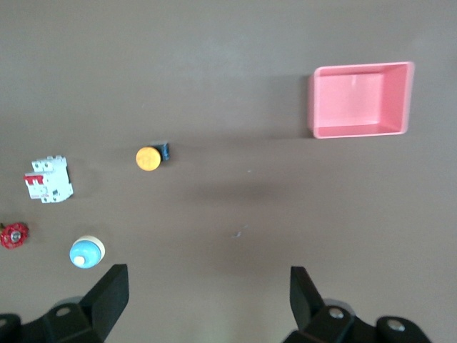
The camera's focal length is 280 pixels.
Where would the yellow button @ (148,155) land, top or bottom, once the image is given a quarter-turn clockwise? Answer: top
After a pan to centre the yellow button @ (148,155) that stops halfway, on which side of centre does the yellow button @ (148,155) remain, left or right? Answer: left
